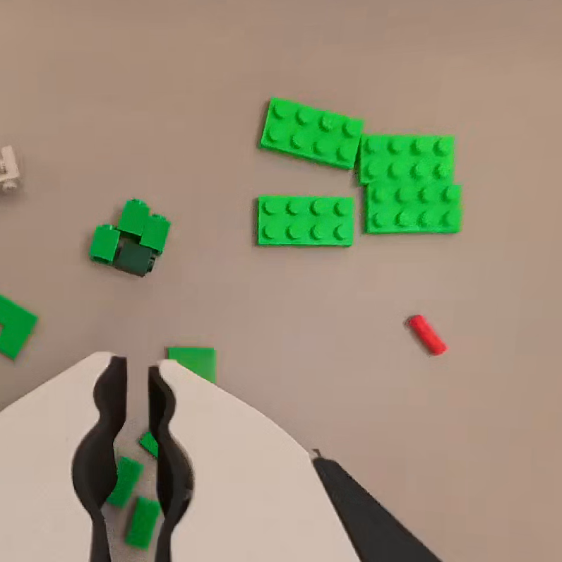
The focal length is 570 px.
Looking through the camera, the spot at pixel (241, 95) is about 21.0 centimeters away.
Relative to the camera, the spot at pixel (445, 218) sits at a depth of 21.9 centimeters.
The estimated depth of the spot at pixel (207, 66) from the camera is 20.9 centimeters.
